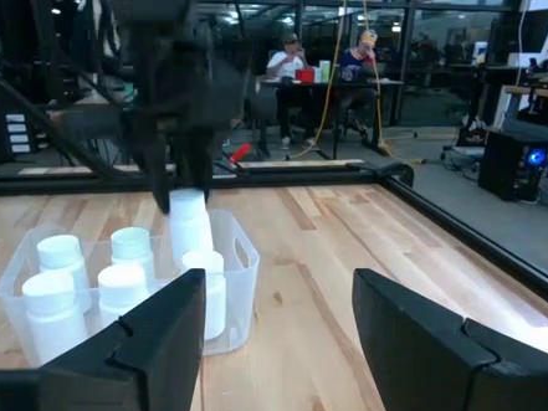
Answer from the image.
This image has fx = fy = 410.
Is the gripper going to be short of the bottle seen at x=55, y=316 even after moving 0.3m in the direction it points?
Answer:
No
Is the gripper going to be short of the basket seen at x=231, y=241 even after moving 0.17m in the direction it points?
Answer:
Yes
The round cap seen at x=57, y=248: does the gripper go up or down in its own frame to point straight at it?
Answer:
You'd move down.
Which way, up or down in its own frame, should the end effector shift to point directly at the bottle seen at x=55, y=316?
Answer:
Go down.
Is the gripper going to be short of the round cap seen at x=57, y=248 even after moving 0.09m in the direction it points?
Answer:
Yes
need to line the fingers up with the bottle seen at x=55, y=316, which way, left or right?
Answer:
Left, no doubt.
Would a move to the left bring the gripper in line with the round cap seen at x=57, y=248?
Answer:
Yes
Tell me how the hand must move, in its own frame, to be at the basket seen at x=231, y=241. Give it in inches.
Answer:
You'd move 1.1in to the left, 4.2in down and 11.3in forward.
